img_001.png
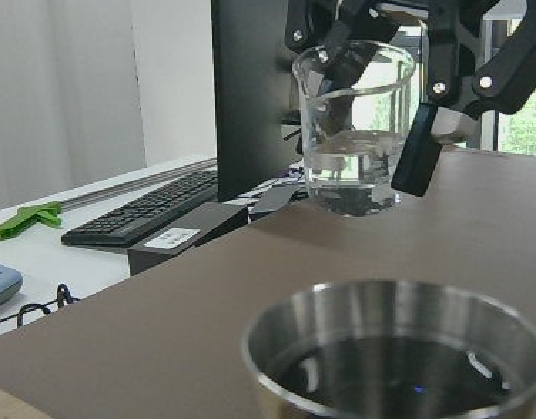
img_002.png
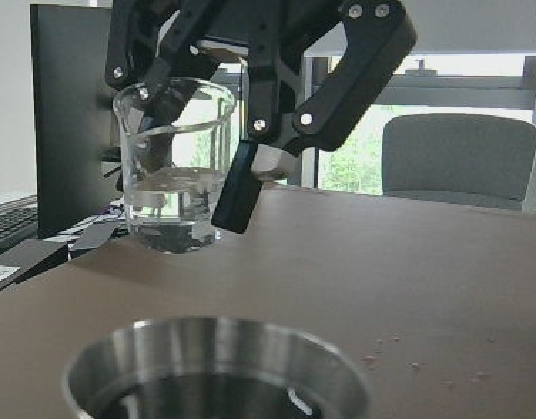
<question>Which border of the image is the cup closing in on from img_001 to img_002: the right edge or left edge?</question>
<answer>Left edge.</answer>
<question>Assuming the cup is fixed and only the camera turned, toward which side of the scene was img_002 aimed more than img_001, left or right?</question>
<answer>Right.</answer>
